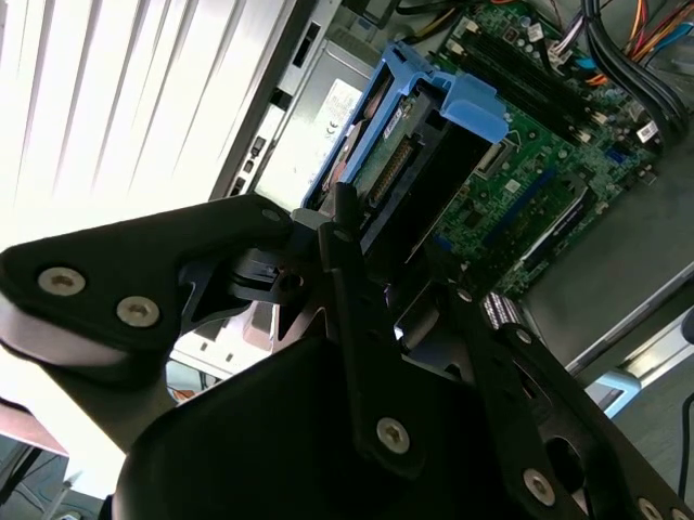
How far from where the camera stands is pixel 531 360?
0.357 feet

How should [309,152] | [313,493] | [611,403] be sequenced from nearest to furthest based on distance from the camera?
[313,493]
[309,152]
[611,403]

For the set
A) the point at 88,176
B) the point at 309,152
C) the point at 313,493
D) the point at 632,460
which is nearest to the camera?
the point at 313,493

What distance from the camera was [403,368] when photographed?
8.1 cm

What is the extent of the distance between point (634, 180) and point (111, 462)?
50.4 cm

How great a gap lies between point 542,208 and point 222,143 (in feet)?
1.099

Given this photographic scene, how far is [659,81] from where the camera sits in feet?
1.066

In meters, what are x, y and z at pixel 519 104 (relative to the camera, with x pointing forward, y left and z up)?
(0.403, -0.164, 0.145)

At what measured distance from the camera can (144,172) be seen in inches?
19.10

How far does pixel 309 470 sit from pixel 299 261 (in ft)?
0.193

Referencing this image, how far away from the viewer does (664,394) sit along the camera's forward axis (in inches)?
71.64

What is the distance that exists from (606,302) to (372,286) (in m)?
0.366

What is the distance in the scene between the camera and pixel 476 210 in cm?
46.6

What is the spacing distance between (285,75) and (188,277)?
0.685ft

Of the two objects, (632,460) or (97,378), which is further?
(632,460)

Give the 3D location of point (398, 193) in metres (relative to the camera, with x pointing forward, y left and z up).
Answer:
(0.135, -0.016, 0.020)

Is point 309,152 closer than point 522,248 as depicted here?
Yes

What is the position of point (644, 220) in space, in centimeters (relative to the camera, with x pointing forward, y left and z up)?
(40.4, -28.4, 3.5)

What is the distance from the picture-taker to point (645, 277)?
35.8 cm

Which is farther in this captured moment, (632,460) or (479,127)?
(479,127)

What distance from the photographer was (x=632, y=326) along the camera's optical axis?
1.131ft

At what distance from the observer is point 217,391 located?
0.068 metres
